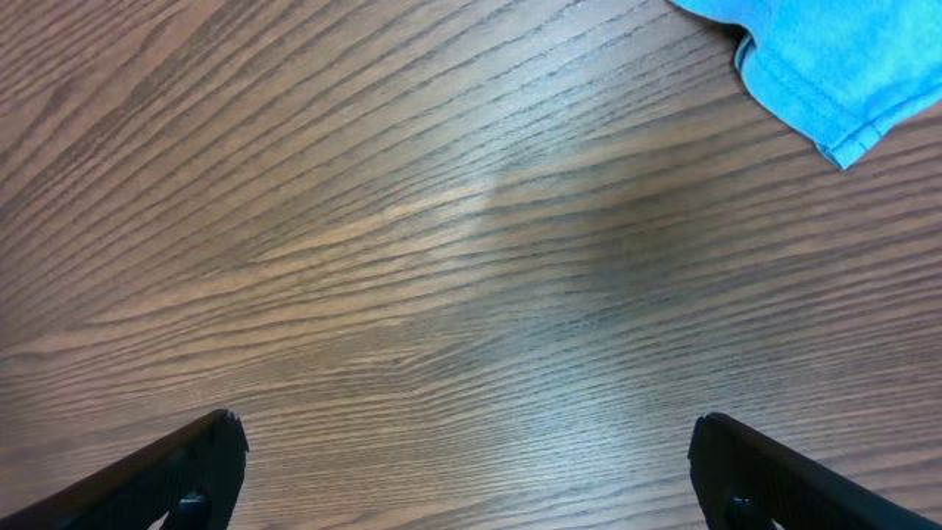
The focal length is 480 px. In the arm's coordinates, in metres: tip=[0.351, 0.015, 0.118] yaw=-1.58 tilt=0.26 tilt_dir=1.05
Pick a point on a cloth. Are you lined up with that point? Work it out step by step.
Cloth: pixel (839, 58)
Spot straight below the gripper: (532, 257)
Offset right in the picture ≈ 0.104 m
Offset up in the picture ≈ 0.081 m
Picture right, in the arm's axes = (cos(yaw), sin(yaw)) = (cos(-1.58), sin(-1.58)) = (-0.009, -1.000)
Picture up, in the arm's axes = (-sin(yaw), cos(yaw)) = (1.000, -0.009)
Move = offset right × picture right + offset up × picture up = 0.104 × (-0.009, -1.000) + 0.081 × (1.000, -0.009) = (0.080, -0.105) m
Target = tip + move = (0.351, 0.015) + (0.080, -0.105) = (0.431, -0.090) m
Length of the move = √(0.080² + (-0.105)²) = 0.132 m
Lined up (within 0.02 m)? 0.132 ≥ 0.02, so no
